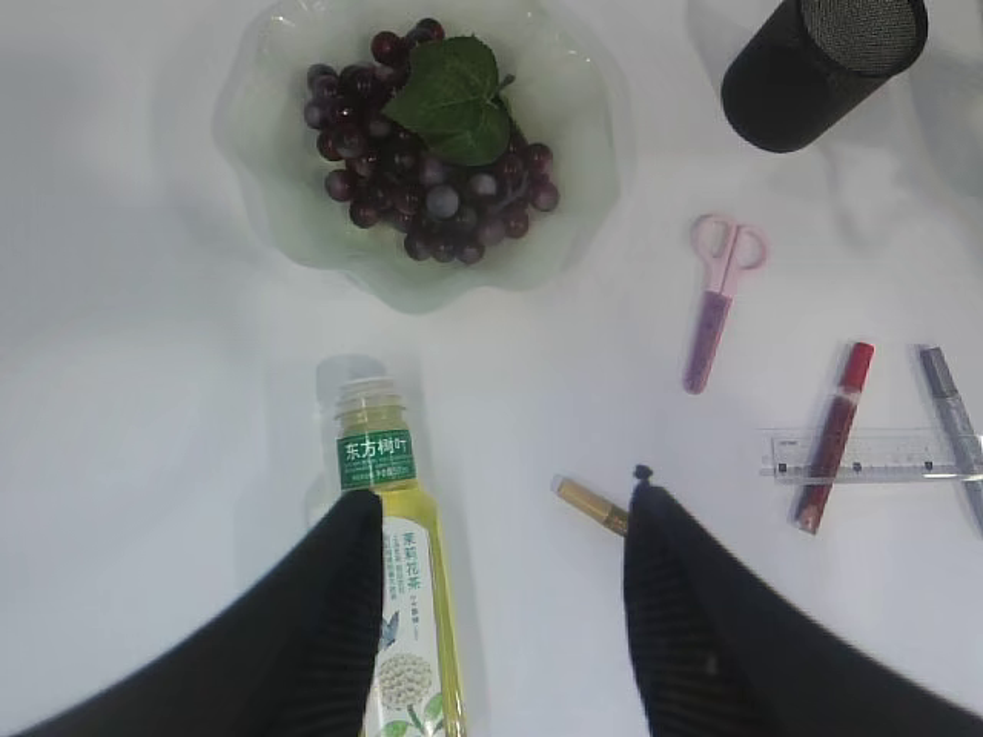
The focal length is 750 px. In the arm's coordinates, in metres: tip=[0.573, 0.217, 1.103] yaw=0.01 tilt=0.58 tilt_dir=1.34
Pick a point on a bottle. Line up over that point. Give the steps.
Bottle: pixel (415, 697)
Going straight down, the gripper lands at: (413, 509)
Offset right in the image ≈ 0.003 m
Offset up in the image ≈ -0.089 m
Image right, in the arm's axes = (cos(yaw), sin(yaw)) = (cos(0.01), sin(0.01)) = (1.000, 0.010)
Image up, in the arm's axes = (-sin(yaw), cos(yaw)) = (-0.010, 1.000)
Move = offset right × image right + offset up × image up = 0.003 × (1.000, 0.010) + (-0.089) × (-0.010, 1.000) = (0.004, -0.089) m
New position = tip + move = (0.573, 0.217) + (0.004, -0.089) = (0.577, 0.128) m
Distance to move = √(0.004² + (-0.089)²) = 0.089 m
Lined up already (within 0.02 m)? 0.089 ≥ 0.02, so no
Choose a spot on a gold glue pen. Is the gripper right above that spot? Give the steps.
Gold glue pen: pixel (569, 490)
Going straight down, the gripper lands at: (413, 509)
Offset right in the image ≈ 0.095 m
Offset up in the image ≈ 0.011 m
Image right, in the arm's axes = (cos(yaw), sin(yaw)) = (cos(0.01), sin(0.01)) = (1.000, 0.010)
Image up, in the arm's axes = (-sin(yaw), cos(yaw)) = (-0.010, 1.000)
Move = offset right × image right + offset up × image up = 0.095 × (1.000, 0.010) + 0.011 × (-0.010, 1.000) = (0.095, 0.012) m
New position = tip + move = (0.573, 0.217) + (0.095, 0.012) = (0.668, 0.229) m
Distance to move = √(0.095² + 0.012²) = 0.096 m
Lined up (within 0.02 m)? 0.096 ≥ 0.02, so no
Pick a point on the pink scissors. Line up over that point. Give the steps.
Pink scissors: pixel (731, 249)
Going straight down, the gripper lands at: (413, 509)
Offset right in the image ≈ 0.211 m
Offset up in the image ≈ 0.172 m
Image right, in the arm's axes = (cos(yaw), sin(yaw)) = (cos(0.01), sin(0.01)) = (1.000, 0.010)
Image up, in the arm's axes = (-sin(yaw), cos(yaw)) = (-0.010, 1.000)
Move = offset right × image right + offset up × image up = 0.211 × (1.000, 0.010) + 0.172 × (-0.010, 1.000) = (0.209, 0.174) m
New position = tip + move = (0.573, 0.217) + (0.209, 0.174) = (0.782, 0.391) m
Distance to move = √(0.209² + 0.174²) = 0.272 m
Lined up already (within 0.02 m)? 0.272 ≥ 0.02, so no
